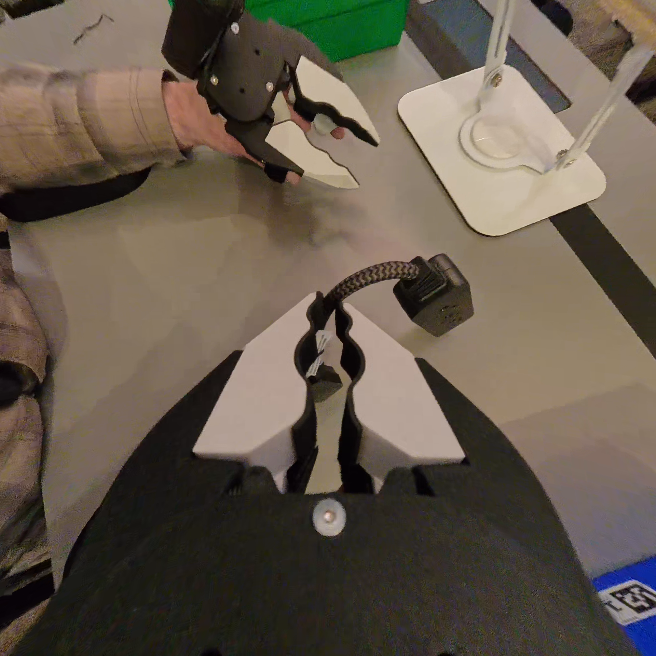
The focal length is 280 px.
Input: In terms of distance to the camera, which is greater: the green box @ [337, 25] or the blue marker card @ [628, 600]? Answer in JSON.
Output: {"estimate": "green box"}
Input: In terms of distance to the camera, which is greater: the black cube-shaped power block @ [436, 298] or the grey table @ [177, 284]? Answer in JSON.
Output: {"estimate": "grey table"}
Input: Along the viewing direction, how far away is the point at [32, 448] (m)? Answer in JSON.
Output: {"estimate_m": 0.243}
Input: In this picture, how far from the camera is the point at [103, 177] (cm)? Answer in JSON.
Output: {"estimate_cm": 31.3}
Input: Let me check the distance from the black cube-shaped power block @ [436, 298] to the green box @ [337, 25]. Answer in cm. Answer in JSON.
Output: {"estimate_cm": 40.6}
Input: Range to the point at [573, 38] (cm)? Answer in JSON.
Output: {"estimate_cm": 135.2}
